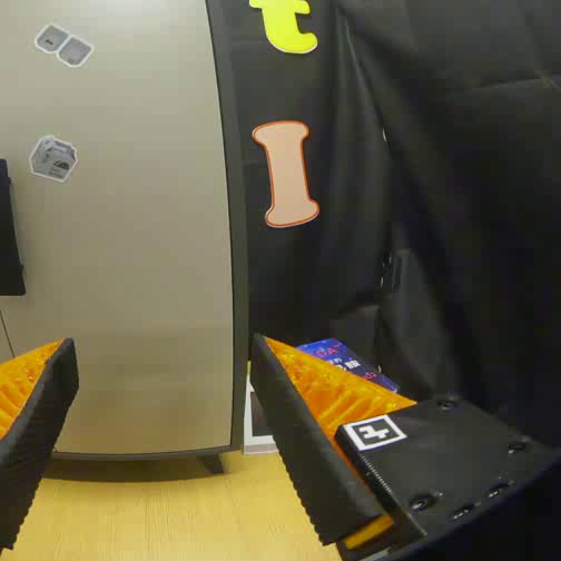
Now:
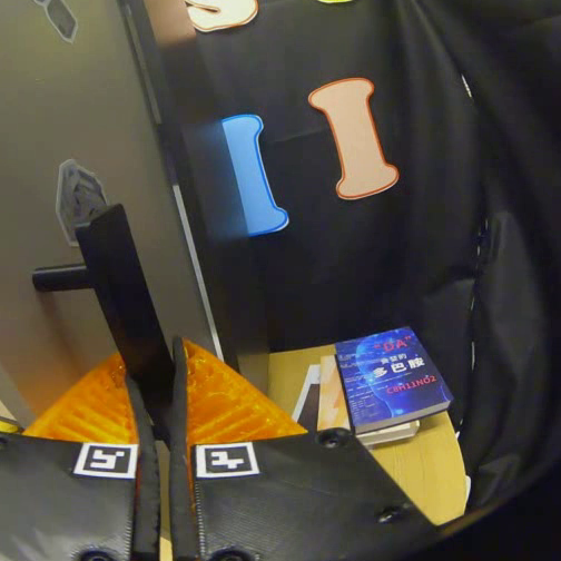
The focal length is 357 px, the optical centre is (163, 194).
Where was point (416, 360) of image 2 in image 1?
[352, 362]
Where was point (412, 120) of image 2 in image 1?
[335, 164]
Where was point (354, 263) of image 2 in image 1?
[271, 284]
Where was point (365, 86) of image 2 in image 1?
[302, 129]
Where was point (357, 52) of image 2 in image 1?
[299, 99]
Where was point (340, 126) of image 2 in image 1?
[275, 161]
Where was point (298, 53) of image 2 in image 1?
[251, 91]
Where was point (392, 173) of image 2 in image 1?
[314, 207]
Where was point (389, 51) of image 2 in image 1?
[325, 103]
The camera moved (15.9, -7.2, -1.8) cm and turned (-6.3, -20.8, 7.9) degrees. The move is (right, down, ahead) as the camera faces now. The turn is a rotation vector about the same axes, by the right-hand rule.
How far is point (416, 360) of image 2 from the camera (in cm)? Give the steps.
Match in image 1: (352, 362)
Lens distortion: too large to triangulate
Depth ≈ 45.8 cm
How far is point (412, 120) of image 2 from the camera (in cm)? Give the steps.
Match in image 1: (335, 164)
Lens distortion: too large to triangulate
Depth ≈ 70.3 cm
